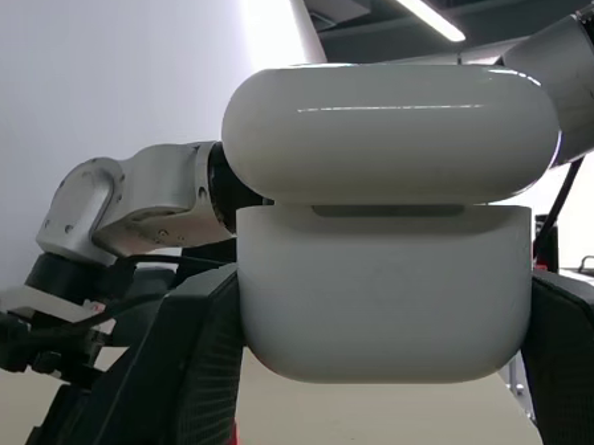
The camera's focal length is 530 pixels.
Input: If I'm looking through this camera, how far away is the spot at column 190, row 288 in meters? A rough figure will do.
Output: 0.09 m
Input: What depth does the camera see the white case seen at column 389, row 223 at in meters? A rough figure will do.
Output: 0.08 m
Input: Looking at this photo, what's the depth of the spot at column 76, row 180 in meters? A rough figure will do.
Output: 0.34 m
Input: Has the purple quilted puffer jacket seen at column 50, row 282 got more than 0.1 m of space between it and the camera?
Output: Purple quilted puffer jacket not found
